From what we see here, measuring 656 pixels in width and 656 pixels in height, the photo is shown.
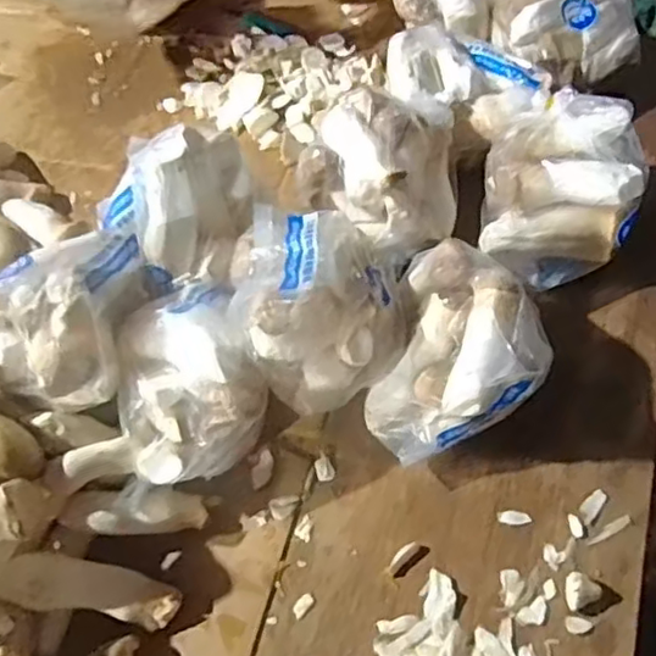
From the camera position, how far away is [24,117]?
87.1 cm

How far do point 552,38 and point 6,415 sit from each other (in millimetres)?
567

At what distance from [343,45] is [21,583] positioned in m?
0.60

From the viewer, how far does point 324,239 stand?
57.6 cm

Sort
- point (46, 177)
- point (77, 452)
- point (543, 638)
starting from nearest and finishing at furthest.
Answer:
point (543, 638)
point (77, 452)
point (46, 177)

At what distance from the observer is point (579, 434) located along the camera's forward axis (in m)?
0.58

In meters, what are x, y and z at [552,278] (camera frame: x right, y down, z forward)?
(0.195, -0.042, 0.615)

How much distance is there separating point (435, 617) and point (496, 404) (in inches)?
6.34

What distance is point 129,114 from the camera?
849mm

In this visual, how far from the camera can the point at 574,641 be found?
0.50 metres

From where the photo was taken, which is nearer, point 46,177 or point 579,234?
point 579,234

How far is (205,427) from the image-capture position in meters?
0.56

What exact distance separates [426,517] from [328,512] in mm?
78

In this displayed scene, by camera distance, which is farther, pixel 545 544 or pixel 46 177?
pixel 46 177

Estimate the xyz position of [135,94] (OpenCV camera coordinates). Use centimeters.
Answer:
(-20.4, -25.7, 86.0)

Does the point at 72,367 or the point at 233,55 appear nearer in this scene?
the point at 72,367

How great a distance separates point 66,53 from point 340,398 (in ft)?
1.95

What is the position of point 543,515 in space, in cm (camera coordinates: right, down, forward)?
(16.7, 14.5, 55.3)

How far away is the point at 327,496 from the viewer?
60.2cm

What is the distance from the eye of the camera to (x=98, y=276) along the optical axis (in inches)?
21.99

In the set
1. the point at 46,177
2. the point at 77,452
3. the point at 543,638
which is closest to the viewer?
the point at 543,638

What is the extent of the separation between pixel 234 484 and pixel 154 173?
25.0cm

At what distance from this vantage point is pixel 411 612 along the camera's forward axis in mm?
542
